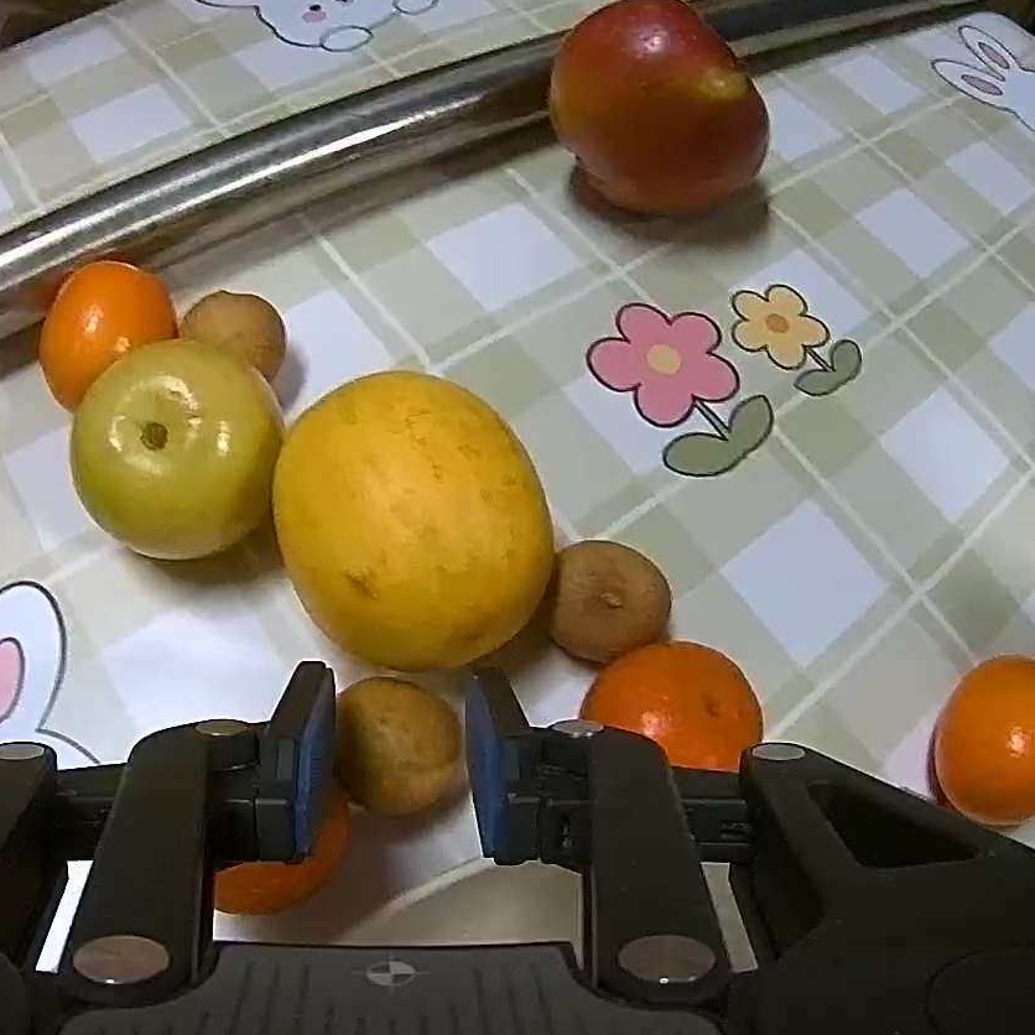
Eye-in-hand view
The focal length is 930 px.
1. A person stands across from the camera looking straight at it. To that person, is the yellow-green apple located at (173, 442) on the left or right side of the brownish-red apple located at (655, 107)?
Right
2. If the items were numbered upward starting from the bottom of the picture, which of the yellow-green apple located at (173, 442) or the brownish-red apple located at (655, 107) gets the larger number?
The brownish-red apple
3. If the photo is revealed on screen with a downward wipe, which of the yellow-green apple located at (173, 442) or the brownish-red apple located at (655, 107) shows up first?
The brownish-red apple
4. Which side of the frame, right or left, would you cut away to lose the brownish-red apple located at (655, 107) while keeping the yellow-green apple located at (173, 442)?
Right
